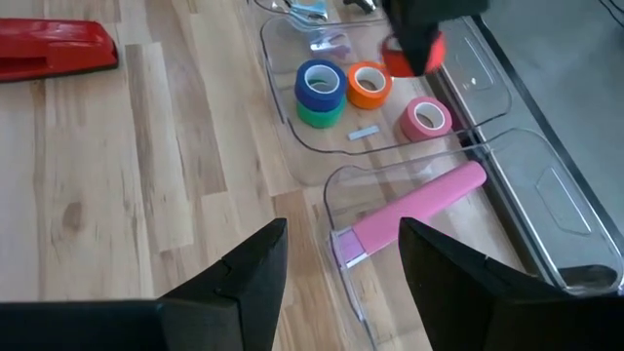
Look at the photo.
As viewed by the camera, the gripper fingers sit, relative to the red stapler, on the right.
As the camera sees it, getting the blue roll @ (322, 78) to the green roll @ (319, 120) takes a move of 0 inches left, 2 inches down and 0 inches forward.
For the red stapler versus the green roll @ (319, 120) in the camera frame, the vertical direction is up.
